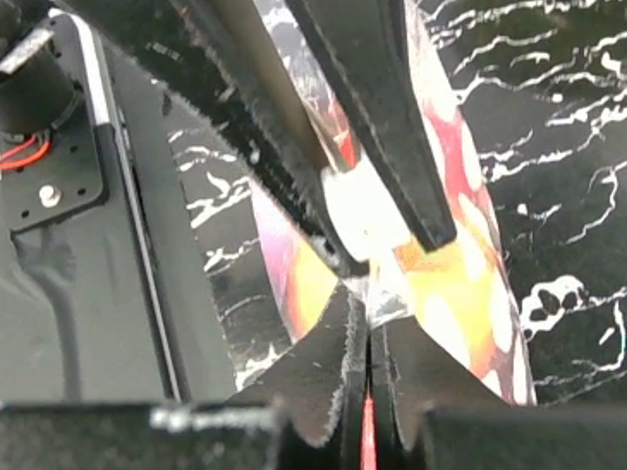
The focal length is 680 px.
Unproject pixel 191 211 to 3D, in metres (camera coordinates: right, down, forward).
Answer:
(-0.080, -0.016, 0.456)

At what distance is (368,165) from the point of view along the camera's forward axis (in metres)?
0.100

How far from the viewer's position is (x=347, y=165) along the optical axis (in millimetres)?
103

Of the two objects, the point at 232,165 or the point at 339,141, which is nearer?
the point at 339,141

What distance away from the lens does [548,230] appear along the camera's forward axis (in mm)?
394

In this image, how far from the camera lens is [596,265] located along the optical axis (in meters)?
0.378

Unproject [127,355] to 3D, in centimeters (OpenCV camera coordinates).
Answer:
(-10.9, 7.1, 41.4)

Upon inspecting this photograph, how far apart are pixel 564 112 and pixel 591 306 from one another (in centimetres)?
13.8

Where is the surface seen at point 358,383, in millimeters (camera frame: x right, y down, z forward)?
(6, 20, 90)

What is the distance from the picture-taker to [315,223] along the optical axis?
10.2 centimetres

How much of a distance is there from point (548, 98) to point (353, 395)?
40.1 cm

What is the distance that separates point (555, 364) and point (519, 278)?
2.11 inches

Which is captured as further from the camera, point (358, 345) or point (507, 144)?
point (507, 144)

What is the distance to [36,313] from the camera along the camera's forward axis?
440mm

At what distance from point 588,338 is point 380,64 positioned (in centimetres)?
31.9

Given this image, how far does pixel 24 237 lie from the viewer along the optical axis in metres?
0.471

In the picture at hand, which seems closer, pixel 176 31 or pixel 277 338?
pixel 176 31

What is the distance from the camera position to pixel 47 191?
0.474 metres

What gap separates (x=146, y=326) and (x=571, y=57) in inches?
13.13

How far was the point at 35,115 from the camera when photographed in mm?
484

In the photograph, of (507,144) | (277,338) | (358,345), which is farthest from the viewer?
(507,144)

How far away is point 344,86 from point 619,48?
42.9cm

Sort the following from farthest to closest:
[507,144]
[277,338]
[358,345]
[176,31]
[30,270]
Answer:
[30,270]
[507,144]
[277,338]
[358,345]
[176,31]
